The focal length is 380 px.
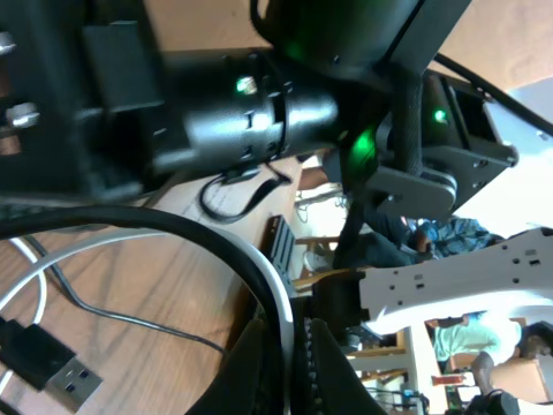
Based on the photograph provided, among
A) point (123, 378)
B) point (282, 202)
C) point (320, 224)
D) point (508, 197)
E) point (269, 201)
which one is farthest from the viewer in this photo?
point (320, 224)

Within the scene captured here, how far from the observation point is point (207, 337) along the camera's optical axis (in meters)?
0.419

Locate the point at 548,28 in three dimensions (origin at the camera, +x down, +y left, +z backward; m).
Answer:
(-0.349, -0.531, -0.705)

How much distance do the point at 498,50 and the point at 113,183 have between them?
86.1cm

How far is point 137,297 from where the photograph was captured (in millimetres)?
342

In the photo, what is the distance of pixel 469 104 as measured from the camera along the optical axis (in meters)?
0.194

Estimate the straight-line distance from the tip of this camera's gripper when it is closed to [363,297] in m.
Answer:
0.338

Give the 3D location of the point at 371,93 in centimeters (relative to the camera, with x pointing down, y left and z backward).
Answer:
(-5.2, -4.3, -16.9)

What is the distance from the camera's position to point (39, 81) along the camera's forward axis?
0.325 feet

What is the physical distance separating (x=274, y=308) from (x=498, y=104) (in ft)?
0.611

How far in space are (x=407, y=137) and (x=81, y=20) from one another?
130 millimetres

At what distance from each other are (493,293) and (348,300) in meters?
0.147

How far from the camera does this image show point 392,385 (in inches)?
64.23

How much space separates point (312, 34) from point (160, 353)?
12.42 inches

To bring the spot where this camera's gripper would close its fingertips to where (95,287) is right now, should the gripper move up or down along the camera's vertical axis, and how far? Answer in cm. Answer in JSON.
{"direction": "down", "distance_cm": 3.1}

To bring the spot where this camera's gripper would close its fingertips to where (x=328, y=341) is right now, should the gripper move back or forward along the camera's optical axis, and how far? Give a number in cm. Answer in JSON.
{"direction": "back", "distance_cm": 1.7}

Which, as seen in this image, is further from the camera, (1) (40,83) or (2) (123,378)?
(2) (123,378)

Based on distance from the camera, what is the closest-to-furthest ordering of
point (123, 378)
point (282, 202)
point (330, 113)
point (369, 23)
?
point (369, 23), point (330, 113), point (123, 378), point (282, 202)

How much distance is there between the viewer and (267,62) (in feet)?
0.503

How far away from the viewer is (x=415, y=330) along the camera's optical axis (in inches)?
68.50

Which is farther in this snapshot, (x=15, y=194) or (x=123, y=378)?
(x=123, y=378)

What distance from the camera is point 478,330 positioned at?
7.947 ft

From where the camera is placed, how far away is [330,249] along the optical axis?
7.846 ft

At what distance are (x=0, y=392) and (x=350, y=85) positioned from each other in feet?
0.850

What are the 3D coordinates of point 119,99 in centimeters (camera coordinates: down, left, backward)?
(-3.0, 4.4, -10.6)

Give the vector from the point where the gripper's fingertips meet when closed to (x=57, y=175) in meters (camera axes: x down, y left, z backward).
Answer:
(-0.042, 0.062, -0.008)

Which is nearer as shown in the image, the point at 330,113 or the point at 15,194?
the point at 15,194
